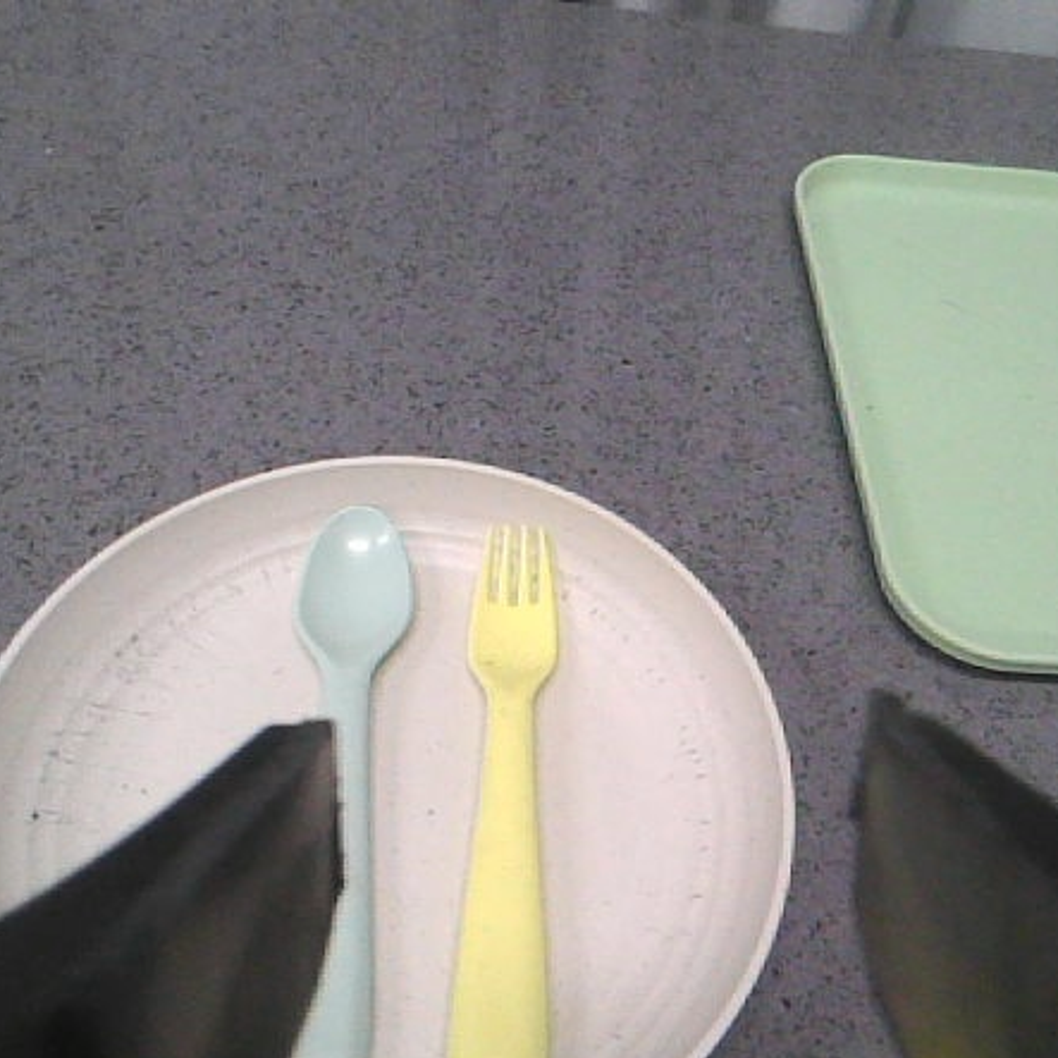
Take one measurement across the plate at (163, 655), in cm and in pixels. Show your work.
Real size ≈ 19.4 cm
Opposite edges: (62, 587), (733, 1014)
Size in the image = √((733 - 62)² + (1014 - 587)²) = 795 px
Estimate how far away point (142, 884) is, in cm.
8.2
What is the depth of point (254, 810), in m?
0.094
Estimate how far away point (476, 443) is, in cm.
39.2
